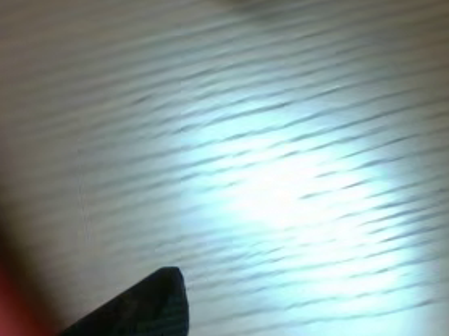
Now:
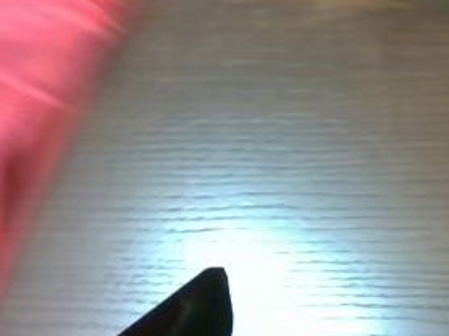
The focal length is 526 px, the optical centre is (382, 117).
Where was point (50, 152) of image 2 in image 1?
out of view
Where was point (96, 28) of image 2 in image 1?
out of view
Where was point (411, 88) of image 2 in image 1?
out of view
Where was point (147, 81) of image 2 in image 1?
out of view
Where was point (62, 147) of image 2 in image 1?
out of view
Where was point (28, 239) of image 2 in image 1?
out of view
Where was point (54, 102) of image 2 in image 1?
out of view
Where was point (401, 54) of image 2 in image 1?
out of view
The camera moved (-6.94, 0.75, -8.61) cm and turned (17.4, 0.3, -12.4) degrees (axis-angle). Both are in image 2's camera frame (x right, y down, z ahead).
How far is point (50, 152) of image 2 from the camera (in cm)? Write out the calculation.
Same point in image 1: out of view, so can't triangulate
Depth: about 22.3 cm
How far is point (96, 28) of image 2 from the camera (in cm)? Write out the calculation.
Same point in image 1: out of view, so can't triangulate
Depth: about 21.8 cm
